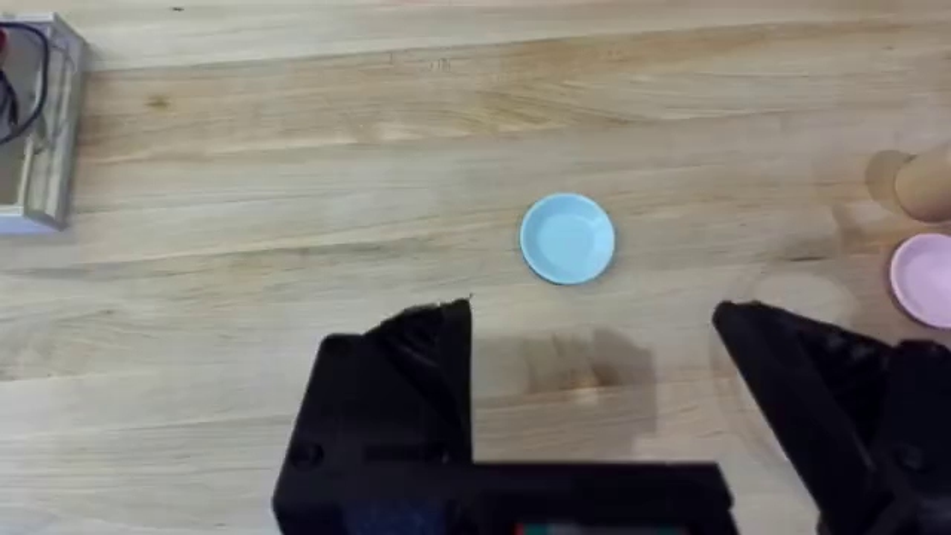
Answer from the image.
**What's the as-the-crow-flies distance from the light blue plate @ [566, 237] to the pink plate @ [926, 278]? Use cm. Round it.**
30 centimeters

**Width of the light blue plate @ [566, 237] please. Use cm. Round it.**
8 centimeters

